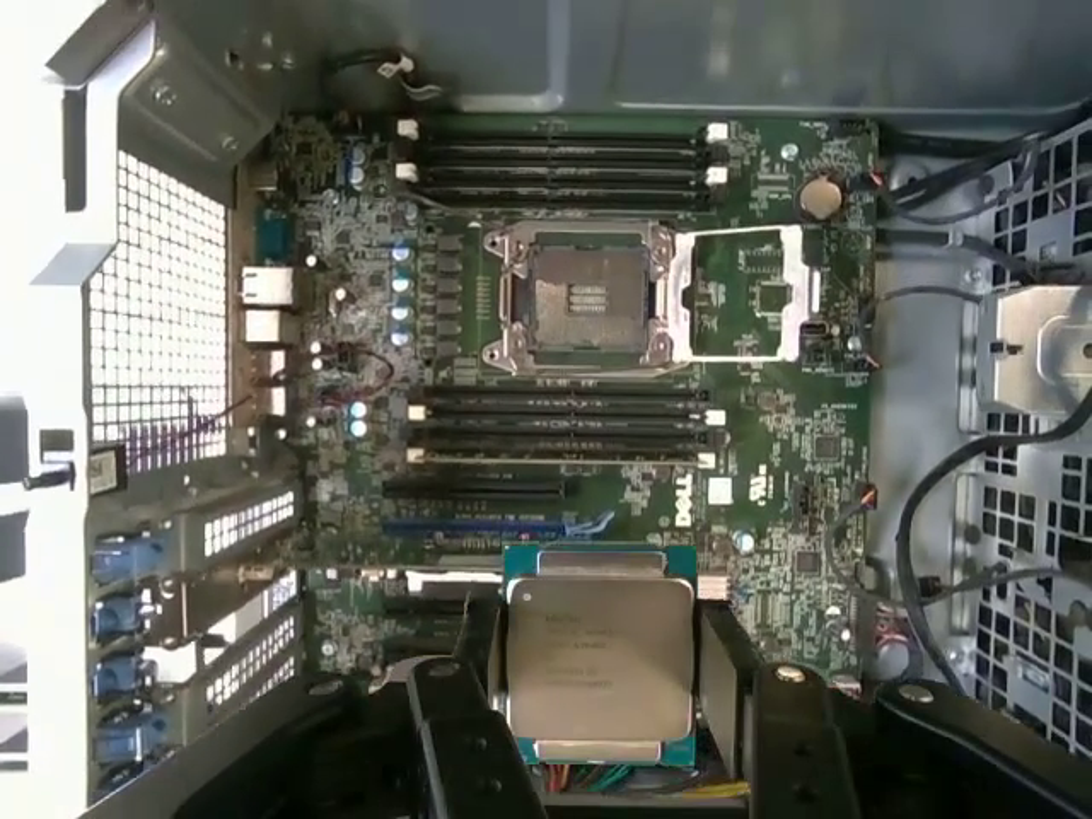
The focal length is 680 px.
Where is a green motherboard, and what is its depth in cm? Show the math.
Position in the image: (577, 323)
Edges: (293, 393), (866, 395)
Size in the image = √((866 − 293)² + (395 − 393)²) = 573 px
True size ≈ 28.7 cm
Distance from the camera = focal length × true size ÷ size in the image = 680 × 28.7 ÷ 573 = 34.1 cm
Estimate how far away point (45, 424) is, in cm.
18.9
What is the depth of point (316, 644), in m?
0.345
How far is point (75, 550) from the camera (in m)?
0.192
